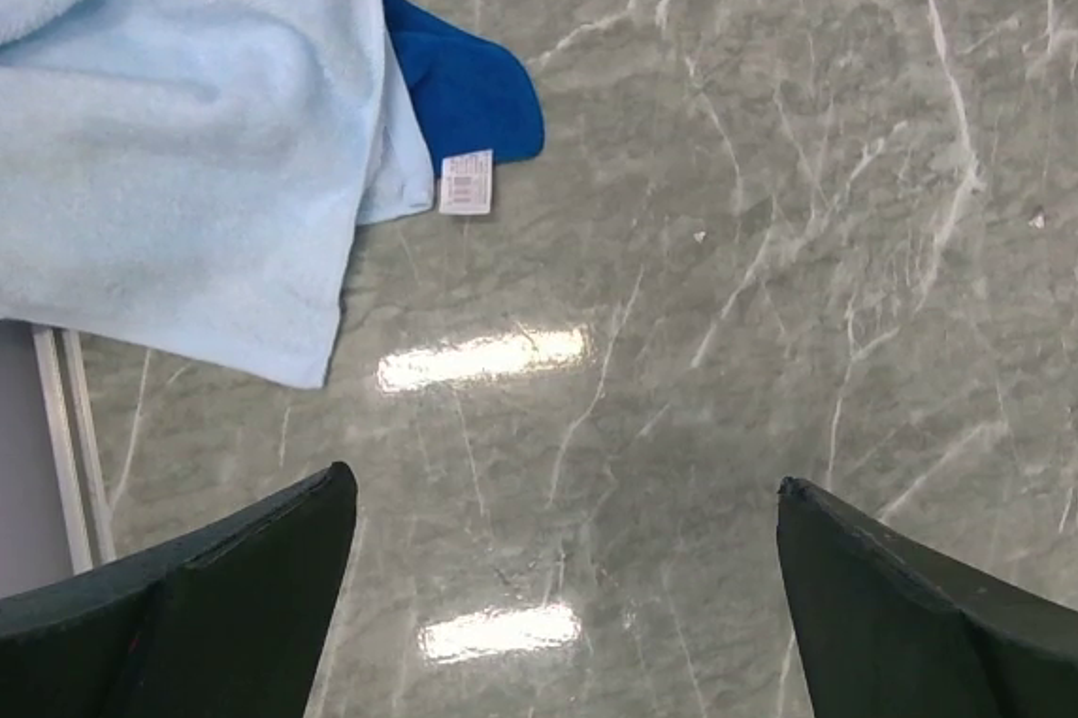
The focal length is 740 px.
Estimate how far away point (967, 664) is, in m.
0.074
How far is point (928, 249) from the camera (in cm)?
38.2
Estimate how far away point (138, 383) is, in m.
0.375
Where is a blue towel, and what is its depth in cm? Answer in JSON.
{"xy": [475, 104], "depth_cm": 36.9}
